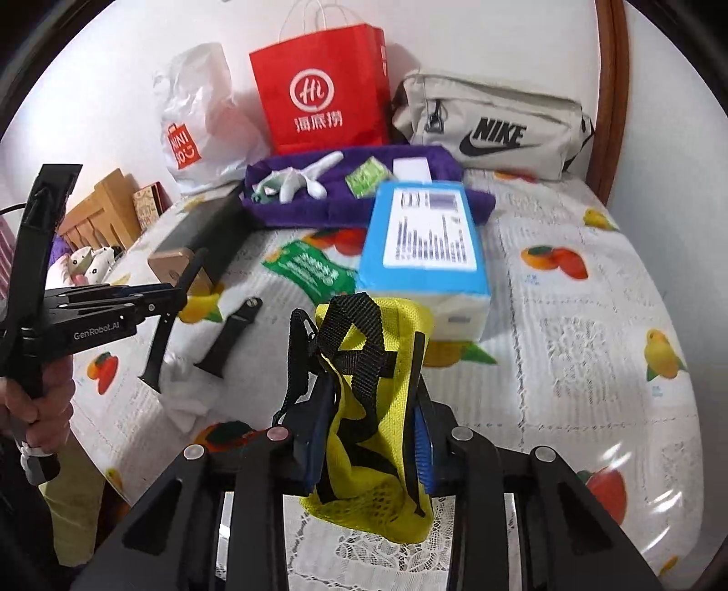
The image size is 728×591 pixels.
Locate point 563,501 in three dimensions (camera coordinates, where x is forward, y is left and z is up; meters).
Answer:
(0.046, -0.050, -0.050)

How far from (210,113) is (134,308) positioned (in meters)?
0.455

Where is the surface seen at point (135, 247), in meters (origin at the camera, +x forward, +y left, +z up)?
(0.408, 0.475, 0.126)

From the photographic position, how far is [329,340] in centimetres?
11.5

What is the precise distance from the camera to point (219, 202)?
0.293 m

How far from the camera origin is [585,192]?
14.54 inches

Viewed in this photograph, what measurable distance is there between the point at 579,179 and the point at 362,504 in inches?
25.22

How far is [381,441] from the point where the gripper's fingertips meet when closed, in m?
0.034

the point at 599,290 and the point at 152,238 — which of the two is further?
the point at 152,238

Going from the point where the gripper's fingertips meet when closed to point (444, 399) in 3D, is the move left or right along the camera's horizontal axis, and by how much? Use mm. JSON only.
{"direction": "right", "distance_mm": 49}

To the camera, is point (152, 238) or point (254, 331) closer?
point (254, 331)

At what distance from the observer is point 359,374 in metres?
0.105

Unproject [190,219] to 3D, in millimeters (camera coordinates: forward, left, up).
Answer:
(279, 219, 109)

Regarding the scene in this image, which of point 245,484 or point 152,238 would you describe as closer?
point 245,484

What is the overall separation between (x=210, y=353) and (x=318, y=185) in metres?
0.268

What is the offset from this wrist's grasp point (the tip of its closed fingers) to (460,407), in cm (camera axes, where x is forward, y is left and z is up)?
(4.1, -5.9, -2.9)

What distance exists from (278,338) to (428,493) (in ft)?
0.624

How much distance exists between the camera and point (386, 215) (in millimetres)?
225

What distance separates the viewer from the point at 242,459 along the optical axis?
0.061 meters

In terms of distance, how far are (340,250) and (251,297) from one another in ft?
0.350

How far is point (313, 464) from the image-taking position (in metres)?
0.068

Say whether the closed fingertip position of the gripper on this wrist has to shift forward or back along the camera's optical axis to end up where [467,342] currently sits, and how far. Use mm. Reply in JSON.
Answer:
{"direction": "forward", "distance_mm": 75}

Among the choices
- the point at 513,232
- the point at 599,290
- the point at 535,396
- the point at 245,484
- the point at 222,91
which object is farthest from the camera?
the point at 222,91

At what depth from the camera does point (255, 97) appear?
0.476 meters

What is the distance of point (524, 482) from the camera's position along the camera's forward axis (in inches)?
2.33

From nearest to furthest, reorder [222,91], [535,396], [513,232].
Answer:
[535,396], [513,232], [222,91]

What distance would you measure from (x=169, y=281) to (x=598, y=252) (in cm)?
51.7
